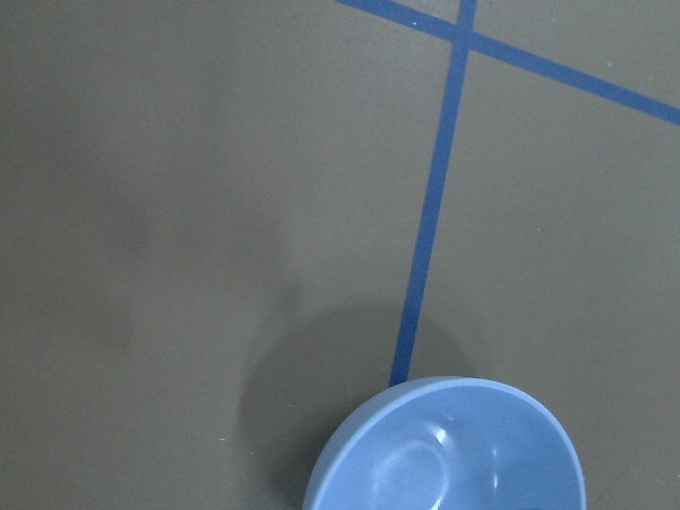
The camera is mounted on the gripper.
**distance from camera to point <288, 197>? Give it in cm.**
24.2 cm

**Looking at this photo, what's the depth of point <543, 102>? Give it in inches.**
11.1 in

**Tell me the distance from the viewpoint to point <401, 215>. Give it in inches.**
10.2 in

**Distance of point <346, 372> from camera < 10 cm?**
No

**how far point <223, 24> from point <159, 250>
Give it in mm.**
109 mm

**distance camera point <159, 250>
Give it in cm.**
22.6 cm

